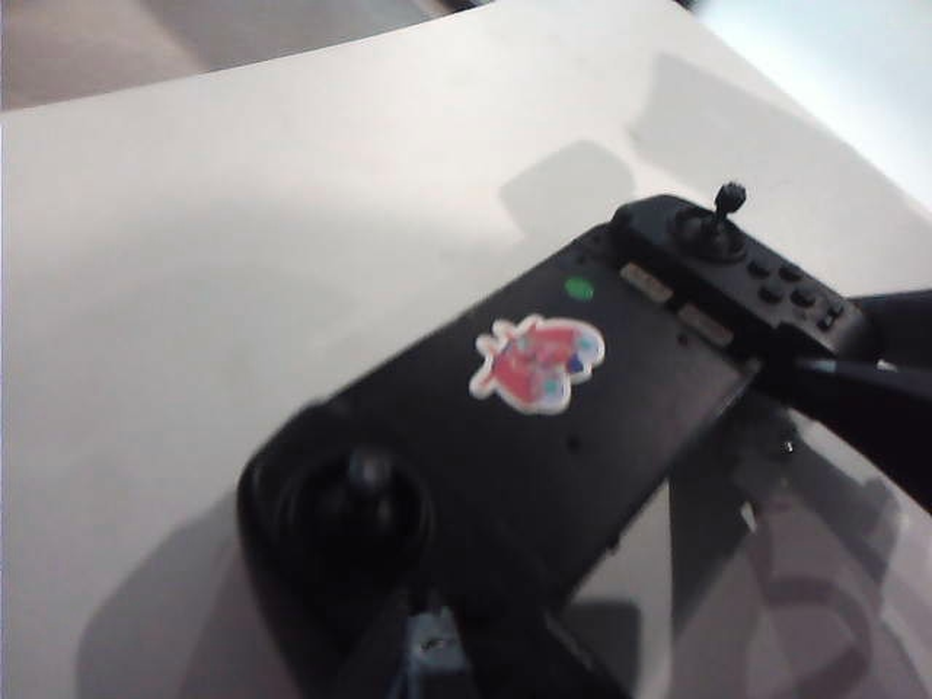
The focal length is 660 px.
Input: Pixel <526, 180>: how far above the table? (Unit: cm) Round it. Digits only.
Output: 0
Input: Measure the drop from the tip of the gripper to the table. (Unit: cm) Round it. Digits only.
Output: 9
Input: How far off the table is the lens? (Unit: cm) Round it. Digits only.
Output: 18
